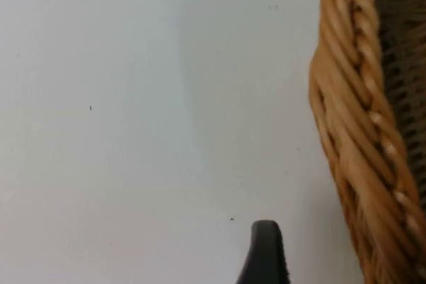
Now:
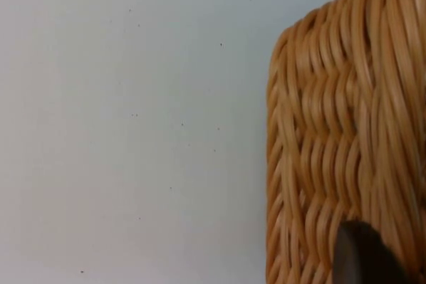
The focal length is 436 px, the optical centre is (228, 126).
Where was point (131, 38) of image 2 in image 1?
out of view
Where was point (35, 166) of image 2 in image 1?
[149, 82]
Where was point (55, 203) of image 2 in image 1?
[181, 129]
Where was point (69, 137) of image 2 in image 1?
[186, 38]
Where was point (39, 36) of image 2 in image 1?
out of view
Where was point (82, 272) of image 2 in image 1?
[227, 217]
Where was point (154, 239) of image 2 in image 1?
[320, 173]
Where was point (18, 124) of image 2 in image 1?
[118, 26]
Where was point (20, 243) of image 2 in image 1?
[143, 183]
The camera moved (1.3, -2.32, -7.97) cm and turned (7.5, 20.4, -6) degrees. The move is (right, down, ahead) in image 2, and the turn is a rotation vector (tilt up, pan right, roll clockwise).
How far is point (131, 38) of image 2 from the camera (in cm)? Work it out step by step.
Same point in image 1: out of view, so can't triangulate
Depth: about 26.7 cm
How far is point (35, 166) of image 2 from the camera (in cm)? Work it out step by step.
Same point in image 1: (149, 82)
Lens distortion: small
Corrected for the turn = (149, 82) rotated by (-7.5, -20.4, 6) degrees = (-26, 120)
Disparity in x = -26 - 35 = -61 px
Pixels from centre = -26 - 228 = -254 px
Depth = (focal length * move right - pixels from centre * move ahead) / disparity = (436 * 1.3 - (-254) * (-7.97)) / (-61) = (566.8 - 2024.38) / (-61) = -1457.58 / (-61) = 23.9 cm
